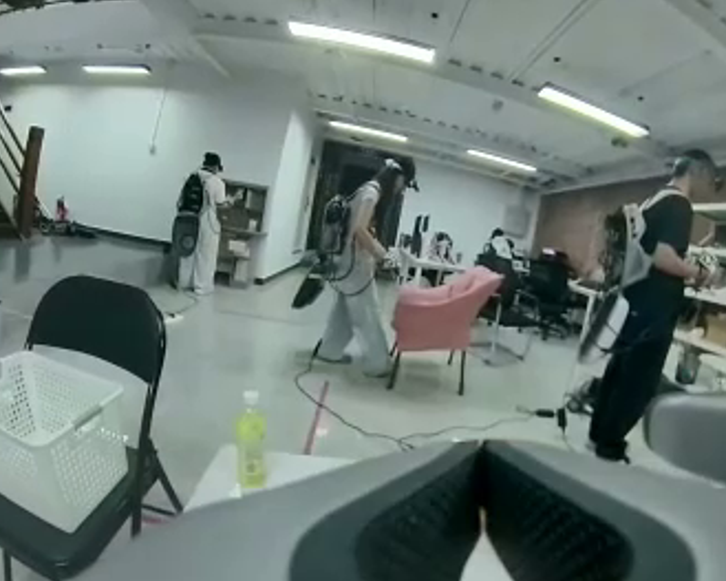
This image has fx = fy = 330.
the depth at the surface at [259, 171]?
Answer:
Roughly 4.37 meters from the viewpoint.
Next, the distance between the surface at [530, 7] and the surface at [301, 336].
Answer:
Estimated: 3.19 meters.
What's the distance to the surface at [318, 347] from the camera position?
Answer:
It's roughly 2.53 meters from the lens.
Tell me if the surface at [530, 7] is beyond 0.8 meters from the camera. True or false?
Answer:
true
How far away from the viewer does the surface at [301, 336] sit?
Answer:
The depth is 2.94 meters.
